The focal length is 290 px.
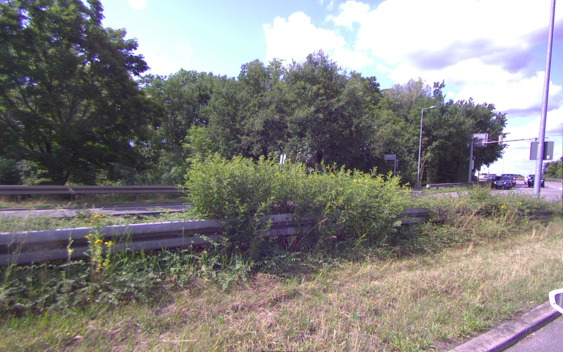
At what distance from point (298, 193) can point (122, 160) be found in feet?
48.9

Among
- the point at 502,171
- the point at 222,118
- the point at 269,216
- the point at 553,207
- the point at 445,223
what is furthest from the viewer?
the point at 502,171

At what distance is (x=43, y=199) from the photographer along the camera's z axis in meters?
11.6

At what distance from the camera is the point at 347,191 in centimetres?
468

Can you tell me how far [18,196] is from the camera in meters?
11.0

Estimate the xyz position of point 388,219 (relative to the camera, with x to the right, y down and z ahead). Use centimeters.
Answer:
(174, 65, 479)

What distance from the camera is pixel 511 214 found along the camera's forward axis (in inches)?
281

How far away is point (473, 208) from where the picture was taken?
696cm

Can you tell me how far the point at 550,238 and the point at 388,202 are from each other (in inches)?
191

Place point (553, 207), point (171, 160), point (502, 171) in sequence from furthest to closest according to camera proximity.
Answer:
point (502, 171) > point (171, 160) > point (553, 207)

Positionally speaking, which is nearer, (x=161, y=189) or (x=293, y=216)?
(x=293, y=216)

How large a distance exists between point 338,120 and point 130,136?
14.0 metres

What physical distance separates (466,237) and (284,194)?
392cm

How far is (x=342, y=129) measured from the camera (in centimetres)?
2666

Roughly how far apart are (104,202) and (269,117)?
12.6 m

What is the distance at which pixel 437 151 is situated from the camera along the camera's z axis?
3443 centimetres

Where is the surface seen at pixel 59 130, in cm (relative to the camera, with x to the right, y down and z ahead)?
(-1027, -208, 1323)

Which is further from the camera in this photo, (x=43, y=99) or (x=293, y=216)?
(x=43, y=99)

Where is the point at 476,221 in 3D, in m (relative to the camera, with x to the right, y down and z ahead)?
(4.32, 0.94, 6.47)

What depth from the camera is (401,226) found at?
534 cm

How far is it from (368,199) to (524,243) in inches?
147

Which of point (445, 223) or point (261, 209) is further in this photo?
point (445, 223)

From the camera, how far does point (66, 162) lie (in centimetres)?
1401
